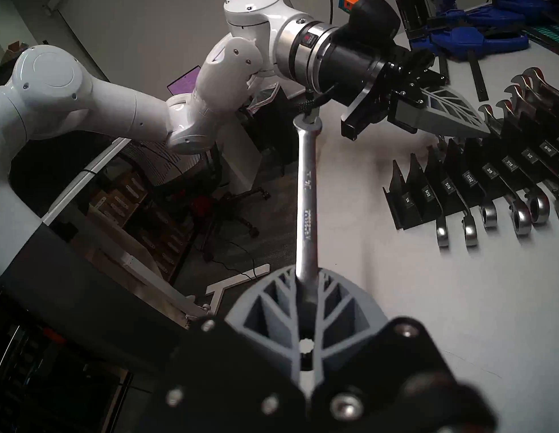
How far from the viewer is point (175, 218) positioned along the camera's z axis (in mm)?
2242

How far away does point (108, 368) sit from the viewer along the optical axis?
5.098 ft

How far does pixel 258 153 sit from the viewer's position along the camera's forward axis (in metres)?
2.790

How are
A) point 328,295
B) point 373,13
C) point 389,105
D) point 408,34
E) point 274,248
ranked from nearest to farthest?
1. point 328,295
2. point 373,13
3. point 389,105
4. point 408,34
5. point 274,248

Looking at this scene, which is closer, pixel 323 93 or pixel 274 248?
pixel 323 93

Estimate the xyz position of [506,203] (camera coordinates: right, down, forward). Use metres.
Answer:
(0.188, -0.008, 0.199)

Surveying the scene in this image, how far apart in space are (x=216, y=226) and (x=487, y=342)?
2194mm

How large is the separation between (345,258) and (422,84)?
0.583ft

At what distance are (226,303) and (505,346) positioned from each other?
159.1 cm

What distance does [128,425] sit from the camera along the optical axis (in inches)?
53.94

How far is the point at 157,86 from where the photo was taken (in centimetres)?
252.6

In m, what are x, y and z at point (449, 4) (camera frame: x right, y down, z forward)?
(0.412, -0.519, 0.539)

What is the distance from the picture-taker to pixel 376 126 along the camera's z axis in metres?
0.393

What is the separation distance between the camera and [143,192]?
2010mm

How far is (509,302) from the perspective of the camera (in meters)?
0.156

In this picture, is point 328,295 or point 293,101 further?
point 293,101

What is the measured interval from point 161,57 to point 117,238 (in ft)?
5.821

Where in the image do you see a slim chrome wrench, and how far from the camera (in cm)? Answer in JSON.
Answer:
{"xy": [307, 203], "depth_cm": 13.4}
